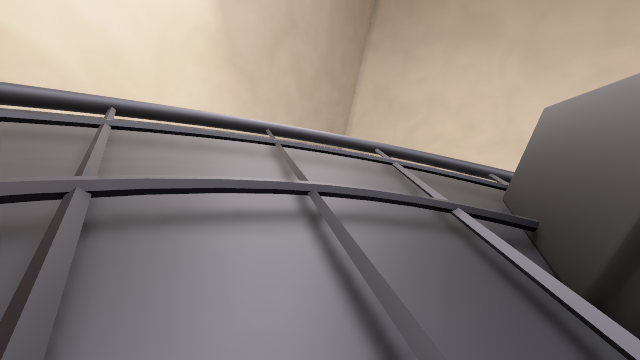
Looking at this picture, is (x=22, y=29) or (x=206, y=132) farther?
(x=22, y=29)

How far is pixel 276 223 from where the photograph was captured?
0.429 ft

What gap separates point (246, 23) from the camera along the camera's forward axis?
1299 mm

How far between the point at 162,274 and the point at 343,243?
70 millimetres

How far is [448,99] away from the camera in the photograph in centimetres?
224.3

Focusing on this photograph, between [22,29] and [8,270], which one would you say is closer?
[8,270]

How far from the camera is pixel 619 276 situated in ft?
0.31

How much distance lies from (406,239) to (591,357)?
80mm

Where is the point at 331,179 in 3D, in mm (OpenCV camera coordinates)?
(12, -1, 239)

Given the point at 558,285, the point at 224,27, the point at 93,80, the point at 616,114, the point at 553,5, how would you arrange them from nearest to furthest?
the point at 558,285 < the point at 616,114 < the point at 93,80 < the point at 224,27 < the point at 553,5

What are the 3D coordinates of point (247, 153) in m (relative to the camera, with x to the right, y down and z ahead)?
(-0.088, -0.032, 0.276)

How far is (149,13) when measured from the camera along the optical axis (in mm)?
932

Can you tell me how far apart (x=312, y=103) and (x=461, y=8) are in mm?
1621

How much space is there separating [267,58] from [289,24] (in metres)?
0.31

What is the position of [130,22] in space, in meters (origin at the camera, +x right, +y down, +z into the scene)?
(-0.744, -0.618, 0.893)

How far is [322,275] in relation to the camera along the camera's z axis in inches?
3.82

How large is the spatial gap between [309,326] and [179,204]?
0.10 meters

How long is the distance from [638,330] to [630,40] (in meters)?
2.80

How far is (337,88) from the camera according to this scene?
7.742 feet

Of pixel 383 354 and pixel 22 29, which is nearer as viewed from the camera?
pixel 383 354

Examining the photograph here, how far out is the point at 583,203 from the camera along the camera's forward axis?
12.9cm

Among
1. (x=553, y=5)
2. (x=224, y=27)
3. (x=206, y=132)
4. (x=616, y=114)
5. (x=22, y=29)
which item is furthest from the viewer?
(x=553, y=5)

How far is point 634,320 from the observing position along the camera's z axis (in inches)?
3.63
